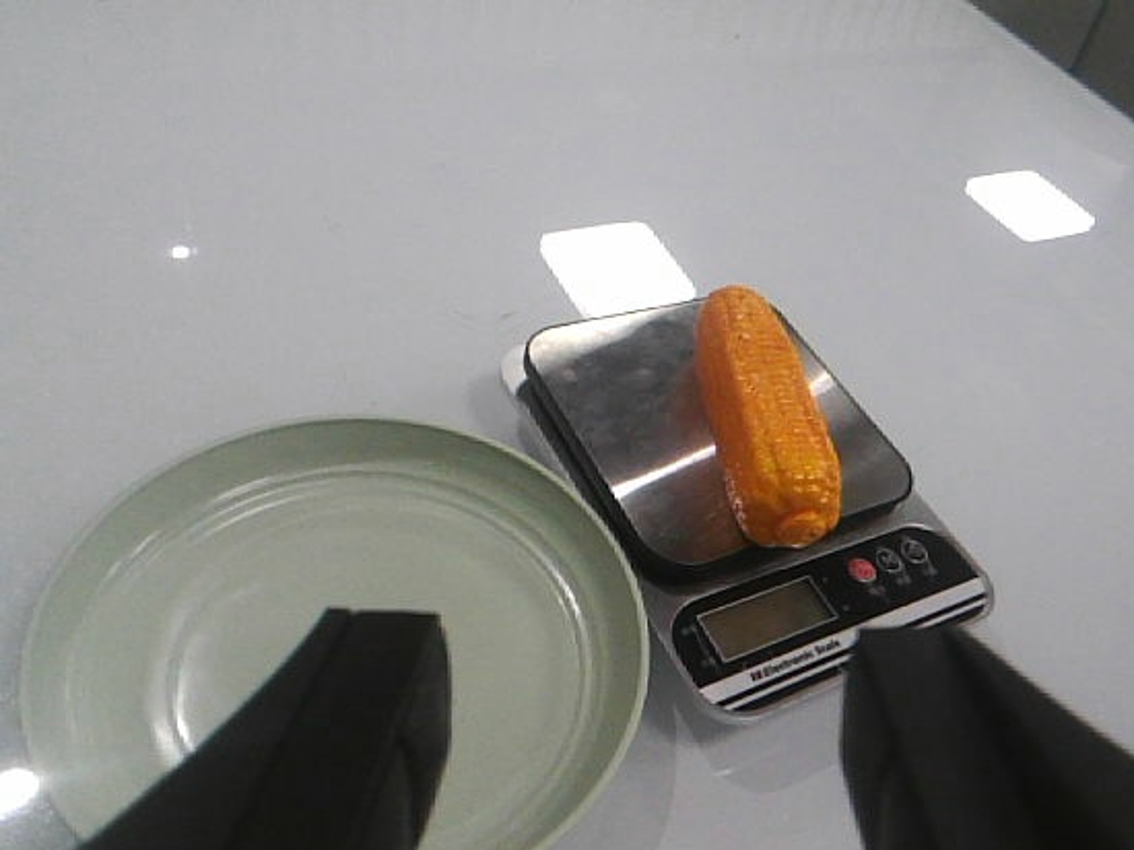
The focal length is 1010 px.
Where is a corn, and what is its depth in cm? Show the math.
Location: (763, 411)
Endpoints: (713, 430), (815, 403)
Size in the image = √((815 - 713)² + (430 - 403)²) = 106 px
Real size ≈ 4.1 cm
Distance = focal length · real size / size in the image = 1010 · 4.1 / 106 = 39.1 cm
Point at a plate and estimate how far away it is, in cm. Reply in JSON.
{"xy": [194, 586], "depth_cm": 36.1}
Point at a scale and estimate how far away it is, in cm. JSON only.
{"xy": [757, 624], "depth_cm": 38.3}
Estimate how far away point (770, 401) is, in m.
0.391
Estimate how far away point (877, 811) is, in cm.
10.0
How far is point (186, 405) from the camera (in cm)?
43.3
